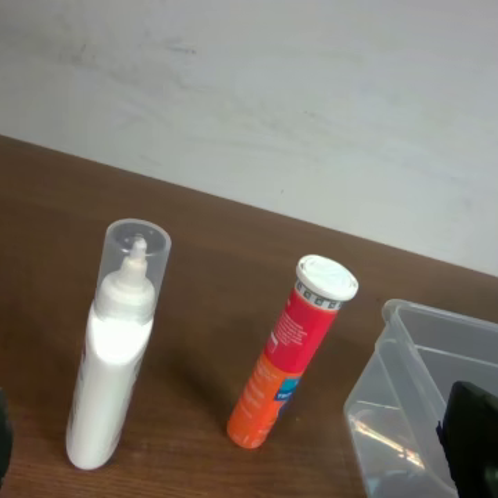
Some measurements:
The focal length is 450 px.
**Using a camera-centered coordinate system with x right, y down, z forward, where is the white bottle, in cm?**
(-4.1, -0.3, 20.0)

